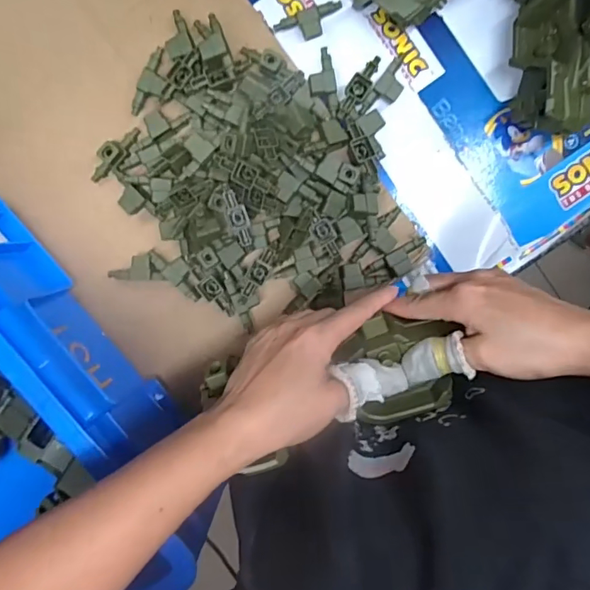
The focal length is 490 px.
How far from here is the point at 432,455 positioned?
0.828 feet

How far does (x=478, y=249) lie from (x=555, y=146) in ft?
0.41

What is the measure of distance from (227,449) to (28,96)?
43.0 centimetres

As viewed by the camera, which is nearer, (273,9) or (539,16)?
(539,16)

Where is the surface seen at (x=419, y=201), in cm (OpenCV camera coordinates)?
(12.9, -9.7, 49.2)

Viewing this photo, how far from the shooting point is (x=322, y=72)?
0.46 meters

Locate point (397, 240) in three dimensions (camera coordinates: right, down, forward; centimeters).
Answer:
(10.2, -5.4, 47.3)

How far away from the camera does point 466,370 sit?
0.29 meters

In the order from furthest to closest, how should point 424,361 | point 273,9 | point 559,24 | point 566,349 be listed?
1. point 273,9
2. point 559,24
3. point 424,361
4. point 566,349

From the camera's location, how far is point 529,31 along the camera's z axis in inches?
16.48

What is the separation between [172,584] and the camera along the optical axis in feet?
1.24

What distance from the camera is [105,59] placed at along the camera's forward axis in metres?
0.48

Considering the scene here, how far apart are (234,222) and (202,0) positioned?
0.719 feet

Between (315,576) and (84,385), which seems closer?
(315,576)

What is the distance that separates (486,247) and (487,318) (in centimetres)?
22.3

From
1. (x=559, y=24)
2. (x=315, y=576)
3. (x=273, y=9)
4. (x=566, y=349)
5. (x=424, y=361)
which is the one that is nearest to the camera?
(x=315, y=576)

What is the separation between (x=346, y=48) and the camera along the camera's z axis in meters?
0.46

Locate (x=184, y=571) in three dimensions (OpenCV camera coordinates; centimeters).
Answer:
(-8.3, 20.7, 38.2)

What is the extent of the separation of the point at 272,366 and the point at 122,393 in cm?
24.2

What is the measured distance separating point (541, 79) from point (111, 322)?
470 mm

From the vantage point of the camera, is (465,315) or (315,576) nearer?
(315,576)

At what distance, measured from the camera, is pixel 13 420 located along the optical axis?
475 mm

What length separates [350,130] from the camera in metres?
0.45
